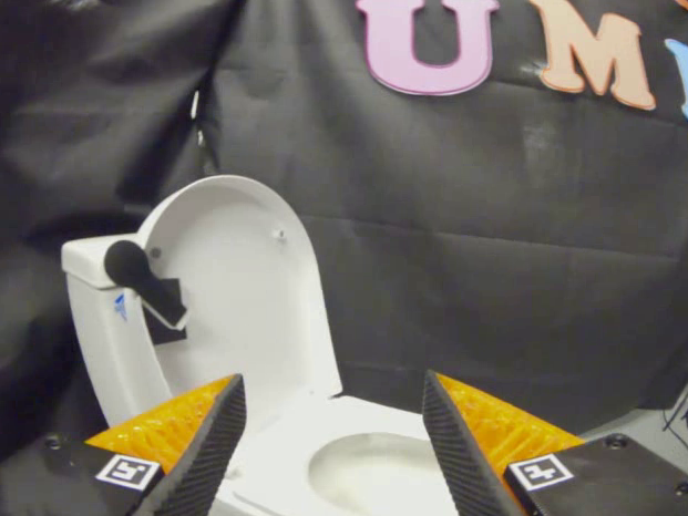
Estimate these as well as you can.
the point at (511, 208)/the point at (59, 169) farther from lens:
the point at (511, 208)
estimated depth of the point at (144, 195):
22.6 inches
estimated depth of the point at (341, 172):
28.7 inches
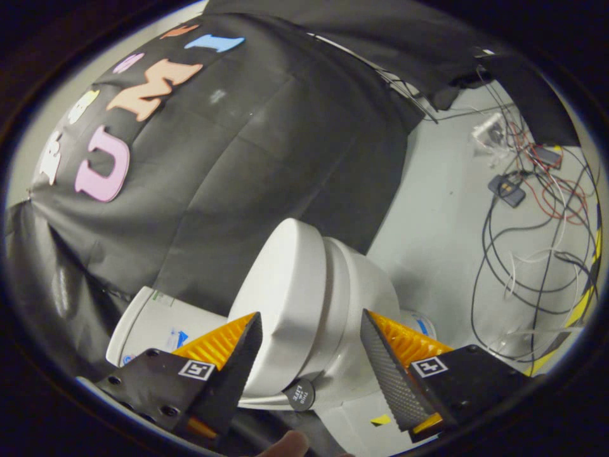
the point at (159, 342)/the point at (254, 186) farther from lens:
the point at (254, 186)
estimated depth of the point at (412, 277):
20.4 inches
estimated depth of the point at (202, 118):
21.6 inches
